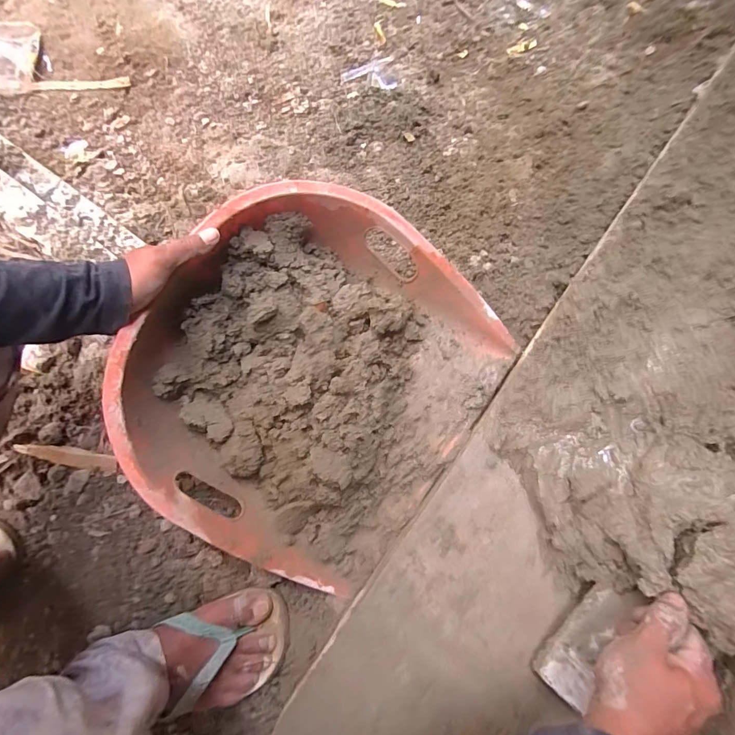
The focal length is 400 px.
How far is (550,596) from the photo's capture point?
454 mm

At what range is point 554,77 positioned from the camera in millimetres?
704

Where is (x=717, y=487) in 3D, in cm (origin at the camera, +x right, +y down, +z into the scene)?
(33.7, 11.4, 38.6)

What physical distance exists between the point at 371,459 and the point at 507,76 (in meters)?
0.728

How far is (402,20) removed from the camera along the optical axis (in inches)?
29.32

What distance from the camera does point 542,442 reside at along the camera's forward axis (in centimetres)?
48.1

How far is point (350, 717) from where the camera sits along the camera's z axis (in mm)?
444

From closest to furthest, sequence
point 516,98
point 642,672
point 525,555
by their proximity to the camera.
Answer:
point 642,672 → point 525,555 → point 516,98

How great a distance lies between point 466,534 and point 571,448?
160 mm

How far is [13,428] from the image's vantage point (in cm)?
59.6

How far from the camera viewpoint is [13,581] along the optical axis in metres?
0.588

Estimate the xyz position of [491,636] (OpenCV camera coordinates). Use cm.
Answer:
(13.7, 29.4, 45.5)

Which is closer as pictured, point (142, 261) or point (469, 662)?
point (142, 261)

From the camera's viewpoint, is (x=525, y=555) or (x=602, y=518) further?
(x=525, y=555)

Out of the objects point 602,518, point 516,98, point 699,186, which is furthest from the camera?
point 516,98

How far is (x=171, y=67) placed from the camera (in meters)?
0.704

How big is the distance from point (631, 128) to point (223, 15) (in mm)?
797

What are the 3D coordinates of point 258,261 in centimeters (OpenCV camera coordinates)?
(-13.7, -13.6, 50.3)

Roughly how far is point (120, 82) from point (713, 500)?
1.079 meters

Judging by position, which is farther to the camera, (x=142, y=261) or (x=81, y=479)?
(x=81, y=479)

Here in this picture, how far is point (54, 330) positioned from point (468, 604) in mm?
518

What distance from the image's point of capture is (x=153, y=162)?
2.148ft

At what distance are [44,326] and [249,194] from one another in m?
0.242
